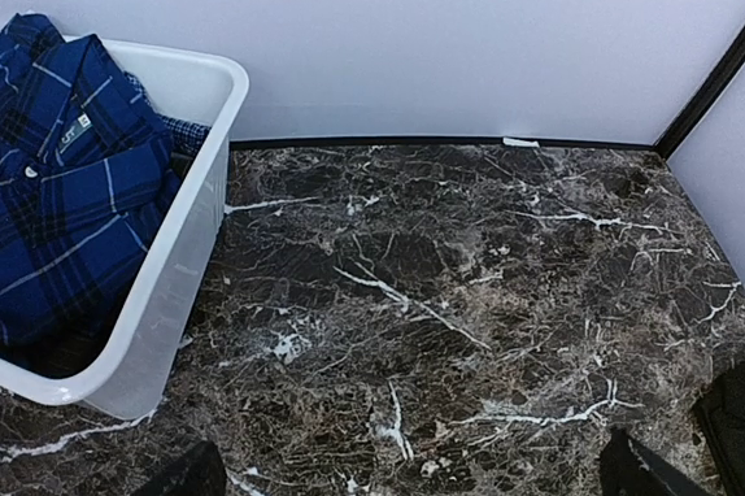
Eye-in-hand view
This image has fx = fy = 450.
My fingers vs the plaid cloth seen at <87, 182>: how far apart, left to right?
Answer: 0.248 m to the left.
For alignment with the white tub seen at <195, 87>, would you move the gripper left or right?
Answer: Left.
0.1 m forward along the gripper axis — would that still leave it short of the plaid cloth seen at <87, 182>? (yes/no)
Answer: Yes.
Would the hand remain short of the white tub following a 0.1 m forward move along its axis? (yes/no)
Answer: Yes.
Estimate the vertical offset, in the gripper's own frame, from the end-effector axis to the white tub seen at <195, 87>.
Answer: 0.064 m up.
